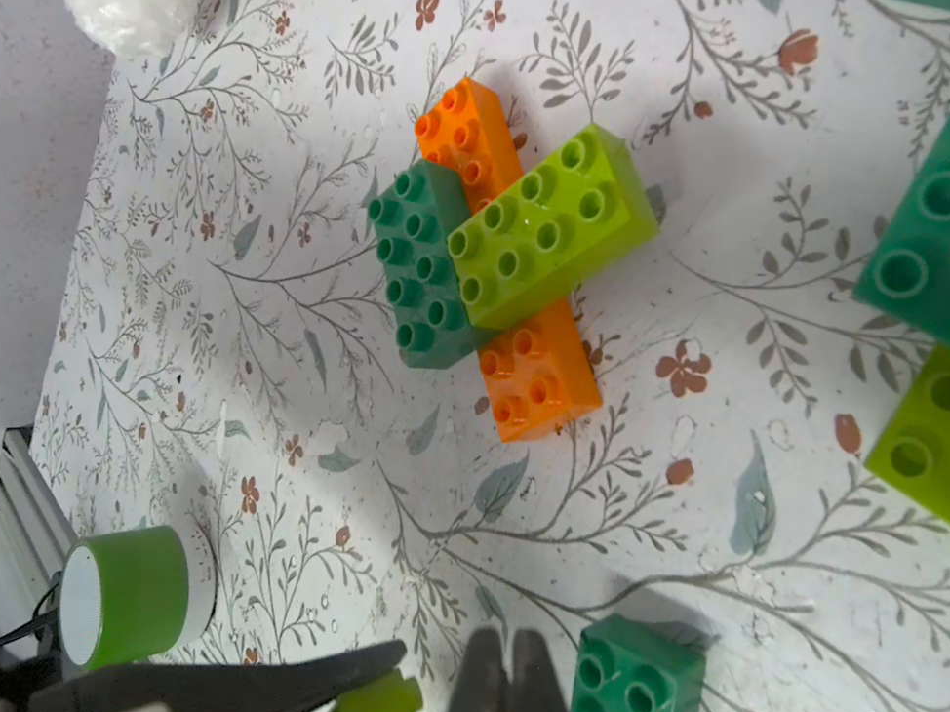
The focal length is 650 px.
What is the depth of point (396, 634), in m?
0.27
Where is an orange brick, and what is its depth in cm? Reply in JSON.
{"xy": [538, 374], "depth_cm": 21.4}
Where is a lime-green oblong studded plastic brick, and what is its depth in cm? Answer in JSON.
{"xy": [571, 216], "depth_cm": 19.4}
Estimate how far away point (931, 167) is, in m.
0.14
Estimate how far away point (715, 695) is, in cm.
18.9
